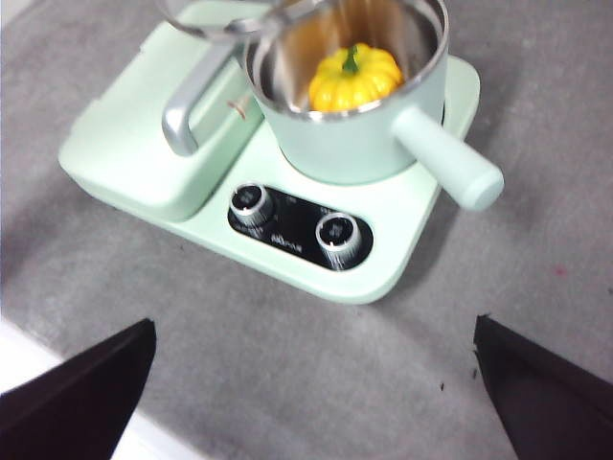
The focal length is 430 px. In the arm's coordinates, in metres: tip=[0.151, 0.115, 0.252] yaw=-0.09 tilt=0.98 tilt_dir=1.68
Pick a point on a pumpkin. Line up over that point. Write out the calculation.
Pumpkin: at (355, 79)
Spot straight below the gripper: (406, 443)
Gap right in the picture ~ 0.000 m
Gap up in the picture ~ 0.251 m
Picture right, in the arm's axes = (cos(yaw), sin(yaw)) = (cos(-0.09), sin(-0.09)) = (0.996, -0.090)
Picture up, in the arm's axes = (-sin(yaw), cos(yaw)) = (0.090, 0.996)
Move = gap right * picture right + gap up * picture up = 0.000 * (0.996, -0.090) + 0.251 * (0.090, 0.996) = (0.023, 0.250) m
Target = tip + move = (0.151, 0.115) + (0.023, 0.250) = (0.174, 0.365) m
Length of the move = sqrt(0.023**2 + 0.250**2) = 0.251 m
Lined up to begin with (within 0.02 m)? 0.251 >= 0.02, so no
